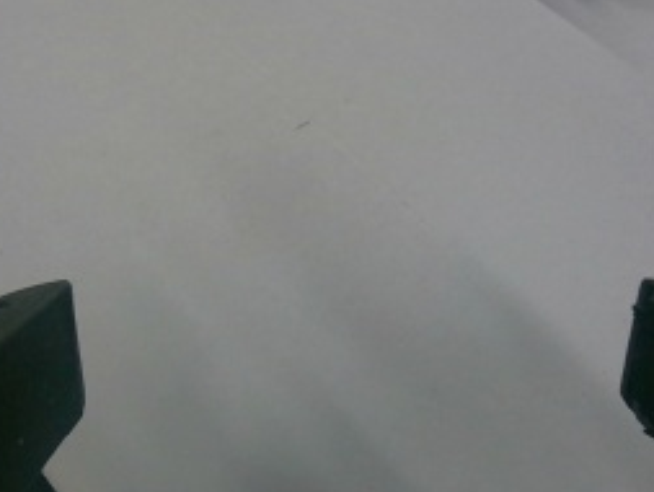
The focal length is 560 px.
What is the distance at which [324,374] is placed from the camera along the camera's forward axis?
0.151m

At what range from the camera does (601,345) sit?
0.538 ft

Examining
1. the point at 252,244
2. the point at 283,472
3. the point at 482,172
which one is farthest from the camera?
the point at 482,172

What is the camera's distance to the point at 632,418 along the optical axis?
0.509 ft

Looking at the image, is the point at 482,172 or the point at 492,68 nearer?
the point at 482,172

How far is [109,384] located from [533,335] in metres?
0.118

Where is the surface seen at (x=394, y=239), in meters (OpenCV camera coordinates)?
(0.020, -0.002, 0.172)

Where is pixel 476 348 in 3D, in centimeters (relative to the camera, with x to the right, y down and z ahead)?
(4.2, 2.9, 15.9)

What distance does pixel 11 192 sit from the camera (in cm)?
16.4

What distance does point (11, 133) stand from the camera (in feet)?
0.568

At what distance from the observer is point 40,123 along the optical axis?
0.176 metres

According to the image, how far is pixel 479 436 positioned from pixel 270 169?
9.9 cm

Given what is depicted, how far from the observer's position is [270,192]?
174 millimetres

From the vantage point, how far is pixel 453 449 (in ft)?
0.479

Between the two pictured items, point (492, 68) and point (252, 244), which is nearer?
point (252, 244)

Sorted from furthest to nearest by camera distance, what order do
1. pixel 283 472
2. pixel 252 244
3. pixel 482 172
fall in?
pixel 482 172
pixel 252 244
pixel 283 472

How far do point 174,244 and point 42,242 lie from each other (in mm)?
38

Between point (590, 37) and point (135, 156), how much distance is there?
17.6 cm

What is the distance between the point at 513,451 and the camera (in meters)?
0.147

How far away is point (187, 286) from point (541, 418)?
0.339 ft

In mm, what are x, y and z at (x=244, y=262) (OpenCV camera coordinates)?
(-24, 5, 163)

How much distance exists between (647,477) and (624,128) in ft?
0.384

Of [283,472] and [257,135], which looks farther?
[257,135]
